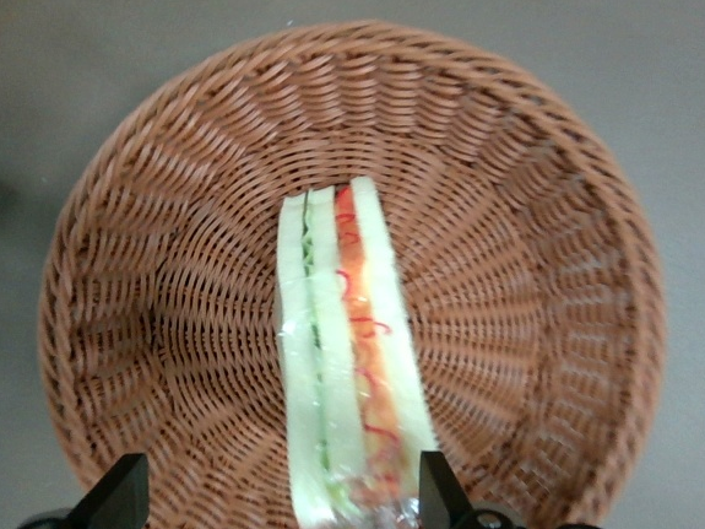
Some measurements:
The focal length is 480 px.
Question: how about the round reddish-brown wicker basket at (x=542, y=214), is it farther than 30 centimeters from the camera
(yes/no)
Answer: No.

Question: Work out how far the spot at (x=618, y=177) is from the camera's viewpoint. Use centimetres.
Answer: 21.7 centimeters.

Question: What's the depth of the spot at (x=17, y=98) in this frame? Use centimetres.
Answer: 26.6 centimeters.

Question: What is the distance between the camera and the spot at (x=103, y=210)? Use centimetres.
Answer: 22.4 centimeters.

Question: distance from camera to the spot at (x=513, y=323)? Use centimetres.
Answer: 26.4 centimeters.

Question: How far back from the lens is the spot at (x=531, y=233)? Use centimetres.
Answer: 26.0 centimeters.

Question: Straight-line distance, the round reddish-brown wicker basket at (x=542, y=214) to the spot at (x=427, y=382)? Use centimetres.
Answer: 11.0 centimeters.

Question: Estimate depth: the spot at (x=104, y=265). Use centimetres.
Answer: 23.5 centimeters.

